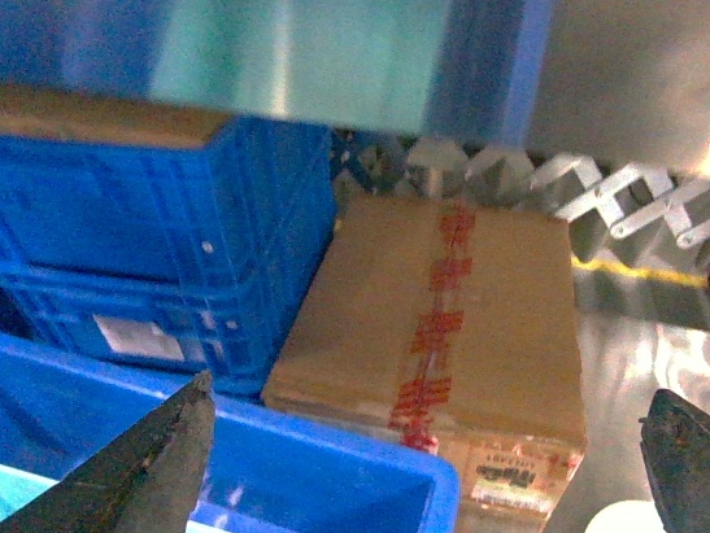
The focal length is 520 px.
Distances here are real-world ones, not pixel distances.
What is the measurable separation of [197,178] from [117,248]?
0.14 metres

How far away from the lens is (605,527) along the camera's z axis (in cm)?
64.5

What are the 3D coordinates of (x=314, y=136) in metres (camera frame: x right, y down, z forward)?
(-0.057, -0.187, 0.758)

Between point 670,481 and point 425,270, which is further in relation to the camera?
point 425,270

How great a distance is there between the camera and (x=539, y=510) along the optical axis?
64.9 centimetres

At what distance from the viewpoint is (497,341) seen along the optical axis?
0.68 metres

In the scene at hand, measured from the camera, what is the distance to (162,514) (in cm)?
8.1

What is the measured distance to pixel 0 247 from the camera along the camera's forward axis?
58.5cm

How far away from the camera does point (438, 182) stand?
0.92 meters

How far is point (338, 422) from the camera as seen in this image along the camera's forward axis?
0.62 metres

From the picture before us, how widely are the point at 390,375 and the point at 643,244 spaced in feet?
1.90

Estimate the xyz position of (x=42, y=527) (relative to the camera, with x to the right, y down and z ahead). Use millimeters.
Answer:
(-38, 32, 64)

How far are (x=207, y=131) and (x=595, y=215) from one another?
0.70 m

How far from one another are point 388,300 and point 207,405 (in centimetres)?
65.2

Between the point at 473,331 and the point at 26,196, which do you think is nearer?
the point at 26,196

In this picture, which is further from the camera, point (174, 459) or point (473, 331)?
point (473, 331)

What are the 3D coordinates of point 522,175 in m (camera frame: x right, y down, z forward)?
(0.295, -0.160, 0.904)

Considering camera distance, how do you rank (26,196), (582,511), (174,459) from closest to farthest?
(174,459), (26,196), (582,511)

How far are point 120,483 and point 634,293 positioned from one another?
107.3 centimetres

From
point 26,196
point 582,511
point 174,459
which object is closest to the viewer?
point 174,459

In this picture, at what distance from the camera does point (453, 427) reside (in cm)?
58.9

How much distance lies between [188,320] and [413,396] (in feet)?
0.90

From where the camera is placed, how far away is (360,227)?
0.87 metres
